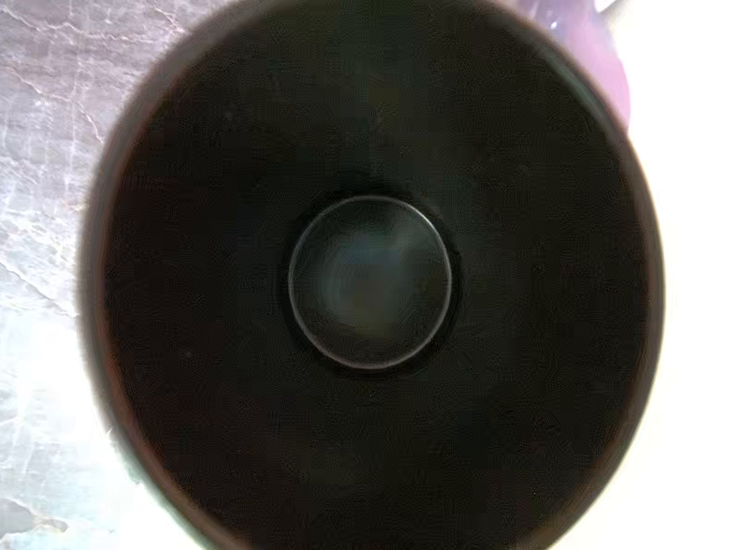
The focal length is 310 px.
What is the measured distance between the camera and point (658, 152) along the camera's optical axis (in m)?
0.141

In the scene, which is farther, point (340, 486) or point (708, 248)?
point (708, 248)

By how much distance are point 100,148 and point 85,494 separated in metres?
0.140

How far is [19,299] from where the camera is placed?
14.0 centimetres

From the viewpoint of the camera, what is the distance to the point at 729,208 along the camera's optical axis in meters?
0.141

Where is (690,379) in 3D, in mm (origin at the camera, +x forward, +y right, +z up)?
(139, 152, -46)

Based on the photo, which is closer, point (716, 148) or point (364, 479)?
point (364, 479)

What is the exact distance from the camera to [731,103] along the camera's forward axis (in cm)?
14.1

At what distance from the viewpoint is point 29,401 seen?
139 millimetres

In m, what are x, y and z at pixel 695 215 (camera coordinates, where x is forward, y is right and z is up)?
(0.140, 0.157, 0.027)

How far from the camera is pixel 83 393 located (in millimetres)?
139

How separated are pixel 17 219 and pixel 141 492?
123mm

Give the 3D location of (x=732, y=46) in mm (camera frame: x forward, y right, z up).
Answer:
(141, 178, 104)

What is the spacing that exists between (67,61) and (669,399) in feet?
1.015

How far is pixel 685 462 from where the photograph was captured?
138 mm

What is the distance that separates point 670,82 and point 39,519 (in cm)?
33.8

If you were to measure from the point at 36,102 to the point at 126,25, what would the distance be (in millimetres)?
50

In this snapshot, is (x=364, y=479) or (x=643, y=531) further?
(x=643, y=531)

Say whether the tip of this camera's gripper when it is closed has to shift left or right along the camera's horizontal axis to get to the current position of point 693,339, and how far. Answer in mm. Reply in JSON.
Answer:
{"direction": "right", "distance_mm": 151}

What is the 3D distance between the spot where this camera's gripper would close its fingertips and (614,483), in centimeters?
12.5

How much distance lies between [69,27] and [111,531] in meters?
0.207

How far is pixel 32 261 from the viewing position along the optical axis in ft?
0.461

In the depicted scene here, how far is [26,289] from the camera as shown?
140mm

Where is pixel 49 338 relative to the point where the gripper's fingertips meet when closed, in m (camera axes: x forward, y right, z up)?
(0.045, -0.140, 0.025)

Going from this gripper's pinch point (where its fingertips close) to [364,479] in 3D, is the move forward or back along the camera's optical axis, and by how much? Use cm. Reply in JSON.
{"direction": "back", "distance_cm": 1.9}
